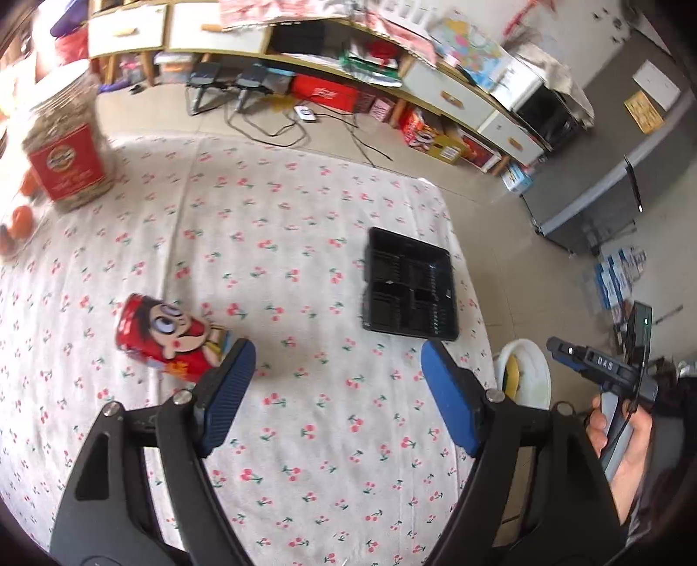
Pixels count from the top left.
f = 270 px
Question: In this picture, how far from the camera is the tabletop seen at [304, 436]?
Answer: 20.0 cm

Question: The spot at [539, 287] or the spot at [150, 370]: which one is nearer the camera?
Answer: The spot at [150, 370]

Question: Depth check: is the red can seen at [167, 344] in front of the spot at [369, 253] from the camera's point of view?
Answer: Yes

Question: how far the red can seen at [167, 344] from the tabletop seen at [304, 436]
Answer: 13.6 cm

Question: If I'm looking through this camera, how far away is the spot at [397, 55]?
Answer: 79.7 cm

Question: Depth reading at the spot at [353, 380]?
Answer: 23.9 cm

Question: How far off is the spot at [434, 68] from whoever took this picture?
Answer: 74.5 cm

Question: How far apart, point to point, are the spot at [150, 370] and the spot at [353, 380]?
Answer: 18.4 cm

